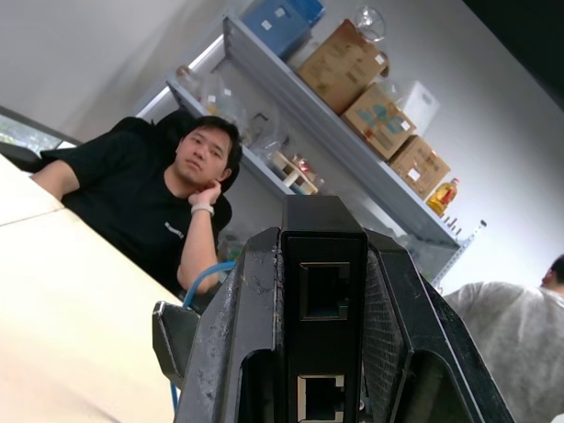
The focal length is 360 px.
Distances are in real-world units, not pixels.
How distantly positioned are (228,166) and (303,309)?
3.785 feet

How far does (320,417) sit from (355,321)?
25 mm

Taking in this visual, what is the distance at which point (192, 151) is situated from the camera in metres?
1.108

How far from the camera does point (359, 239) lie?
0.081m

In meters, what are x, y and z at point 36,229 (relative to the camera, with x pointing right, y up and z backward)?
(-0.327, -0.024, -0.474)

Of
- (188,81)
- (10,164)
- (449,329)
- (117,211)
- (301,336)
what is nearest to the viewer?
(449,329)

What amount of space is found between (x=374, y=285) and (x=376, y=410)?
25 mm

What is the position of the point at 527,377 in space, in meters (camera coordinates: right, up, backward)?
(0.703, -0.476, -1.020)

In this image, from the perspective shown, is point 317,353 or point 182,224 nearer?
point 317,353

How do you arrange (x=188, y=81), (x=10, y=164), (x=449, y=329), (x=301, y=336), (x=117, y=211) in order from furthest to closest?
(x=188, y=81), (x=117, y=211), (x=10, y=164), (x=301, y=336), (x=449, y=329)

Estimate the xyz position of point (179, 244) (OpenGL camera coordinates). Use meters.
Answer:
(-0.294, -0.094, -1.039)

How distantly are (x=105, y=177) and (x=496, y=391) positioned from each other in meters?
1.024

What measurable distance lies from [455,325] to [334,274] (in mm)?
27

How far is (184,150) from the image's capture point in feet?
3.648

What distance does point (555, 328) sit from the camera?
104.3 cm

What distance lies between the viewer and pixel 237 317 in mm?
63

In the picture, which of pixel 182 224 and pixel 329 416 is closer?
pixel 329 416

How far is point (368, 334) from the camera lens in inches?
3.15

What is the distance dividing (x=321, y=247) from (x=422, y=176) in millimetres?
1790

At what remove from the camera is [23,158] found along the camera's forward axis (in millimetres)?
815

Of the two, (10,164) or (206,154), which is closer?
(10,164)

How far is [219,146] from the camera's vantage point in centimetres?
114.6

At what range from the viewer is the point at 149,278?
708 millimetres
